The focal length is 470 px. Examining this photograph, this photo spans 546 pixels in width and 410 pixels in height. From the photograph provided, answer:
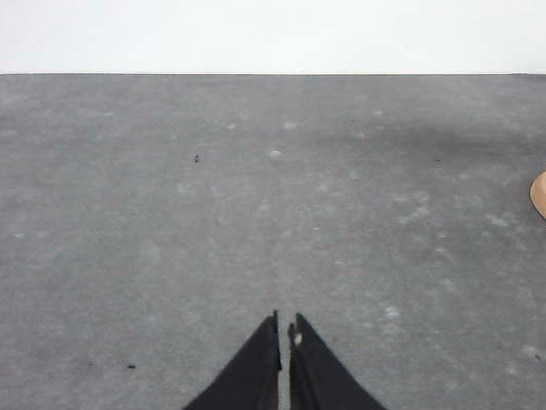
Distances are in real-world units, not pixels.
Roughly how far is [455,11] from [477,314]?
0.523 metres

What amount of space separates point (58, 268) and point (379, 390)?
0.730 ft

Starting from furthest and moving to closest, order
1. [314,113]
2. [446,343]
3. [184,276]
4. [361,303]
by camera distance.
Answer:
[314,113]
[184,276]
[361,303]
[446,343]

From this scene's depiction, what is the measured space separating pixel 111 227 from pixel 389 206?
223mm

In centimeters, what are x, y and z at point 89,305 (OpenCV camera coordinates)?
(-11.3, 6.2, 29.4)

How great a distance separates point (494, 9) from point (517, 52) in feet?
0.247

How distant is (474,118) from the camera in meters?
0.560

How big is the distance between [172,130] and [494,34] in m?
0.484

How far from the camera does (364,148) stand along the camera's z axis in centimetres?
49.0

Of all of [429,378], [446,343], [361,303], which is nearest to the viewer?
[429,378]

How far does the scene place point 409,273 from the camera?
319 mm

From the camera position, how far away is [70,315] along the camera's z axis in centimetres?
28.6

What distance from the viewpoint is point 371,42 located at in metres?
0.686

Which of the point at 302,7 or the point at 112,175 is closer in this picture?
the point at 112,175

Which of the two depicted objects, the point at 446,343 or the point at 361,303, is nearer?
the point at 446,343

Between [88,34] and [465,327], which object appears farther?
[88,34]

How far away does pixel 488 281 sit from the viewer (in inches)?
12.26

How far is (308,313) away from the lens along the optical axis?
0.940 feet

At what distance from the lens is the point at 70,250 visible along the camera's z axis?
342mm

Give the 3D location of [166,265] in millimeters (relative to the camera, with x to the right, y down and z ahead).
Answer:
(-73, 42, 327)

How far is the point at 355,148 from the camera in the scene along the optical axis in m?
0.490

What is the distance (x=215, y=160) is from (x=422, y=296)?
0.808 ft

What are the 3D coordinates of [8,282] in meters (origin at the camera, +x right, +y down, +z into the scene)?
(-0.172, 0.051, 0.312)
